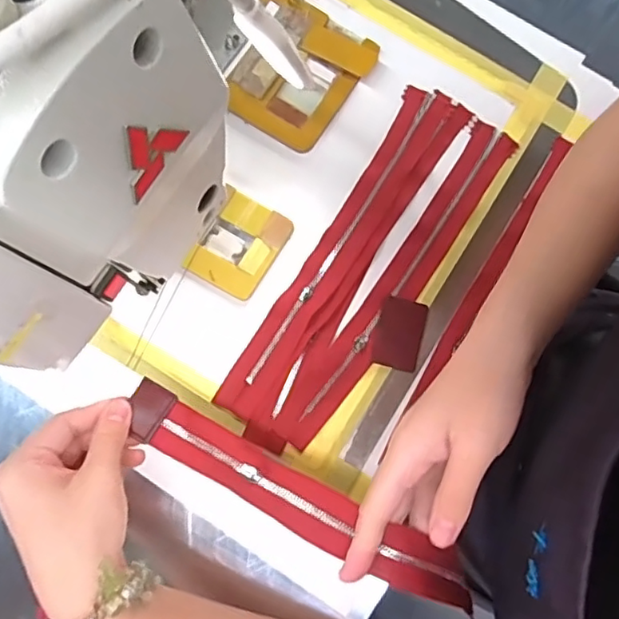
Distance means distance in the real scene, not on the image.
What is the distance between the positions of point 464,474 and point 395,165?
256 millimetres

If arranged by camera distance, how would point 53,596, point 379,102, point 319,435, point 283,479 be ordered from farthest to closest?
point 379,102 > point 319,435 > point 283,479 > point 53,596

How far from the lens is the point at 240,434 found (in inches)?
16.35

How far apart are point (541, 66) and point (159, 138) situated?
1.209ft

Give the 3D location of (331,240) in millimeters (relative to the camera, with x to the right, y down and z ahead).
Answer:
(17, -53, 443)

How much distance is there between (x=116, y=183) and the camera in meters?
0.234

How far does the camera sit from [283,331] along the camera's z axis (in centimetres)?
43.0

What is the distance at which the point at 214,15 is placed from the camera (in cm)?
46.4

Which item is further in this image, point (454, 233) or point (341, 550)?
point (454, 233)

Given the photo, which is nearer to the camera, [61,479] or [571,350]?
[61,479]

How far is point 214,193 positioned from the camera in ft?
1.118

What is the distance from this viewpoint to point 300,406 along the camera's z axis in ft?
1.381

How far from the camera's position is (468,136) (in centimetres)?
45.5

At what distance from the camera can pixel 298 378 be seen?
42.4 centimetres

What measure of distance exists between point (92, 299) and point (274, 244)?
0.174 metres

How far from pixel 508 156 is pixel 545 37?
11.4cm

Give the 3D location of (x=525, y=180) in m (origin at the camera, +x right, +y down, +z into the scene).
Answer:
(0.173, -0.103, 0.456)

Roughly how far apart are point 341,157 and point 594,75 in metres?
0.226

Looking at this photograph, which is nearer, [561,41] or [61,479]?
[61,479]

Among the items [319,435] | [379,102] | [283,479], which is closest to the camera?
[283,479]

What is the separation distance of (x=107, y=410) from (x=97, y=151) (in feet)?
0.640

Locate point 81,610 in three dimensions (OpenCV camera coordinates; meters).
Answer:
(-0.112, 0.148, 0.300)

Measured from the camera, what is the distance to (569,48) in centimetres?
47.4
